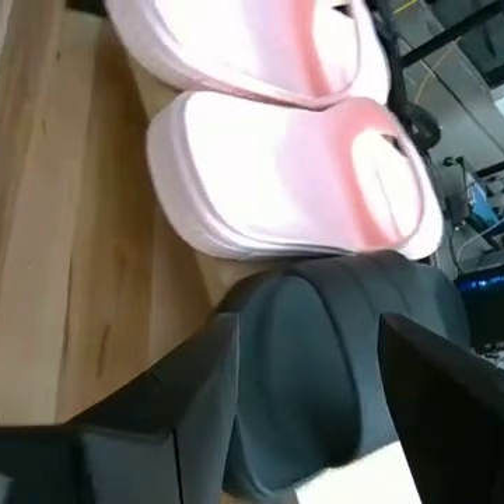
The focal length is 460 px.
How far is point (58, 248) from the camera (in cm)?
20.9
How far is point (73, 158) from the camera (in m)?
0.228
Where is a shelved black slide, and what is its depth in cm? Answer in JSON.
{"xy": [305, 357], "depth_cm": 19.2}
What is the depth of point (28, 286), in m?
0.195
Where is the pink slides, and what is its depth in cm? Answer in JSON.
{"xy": [291, 184], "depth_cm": 24.2}
